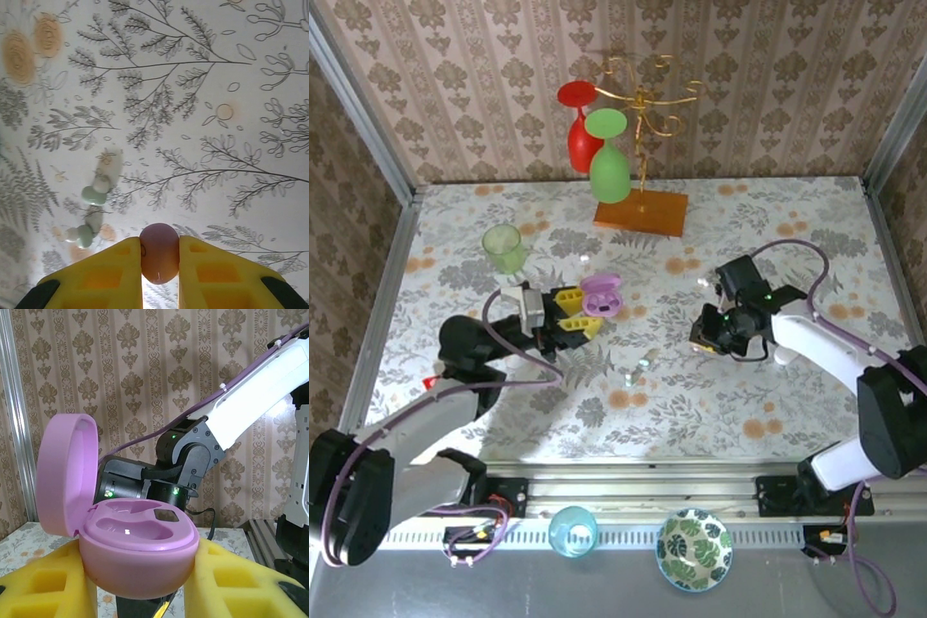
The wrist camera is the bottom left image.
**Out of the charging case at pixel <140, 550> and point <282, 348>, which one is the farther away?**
It's point <282, 348>.

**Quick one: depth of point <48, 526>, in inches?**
About 2.8 in from the camera.

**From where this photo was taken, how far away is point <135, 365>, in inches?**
28.9 in or so.

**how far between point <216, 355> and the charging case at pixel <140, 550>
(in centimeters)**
Best guess: 73.1 cm.

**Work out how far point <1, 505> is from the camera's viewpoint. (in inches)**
The camera is 29.5 in from point <1, 505>.

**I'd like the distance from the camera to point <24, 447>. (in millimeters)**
I'd estimate 828 mm.

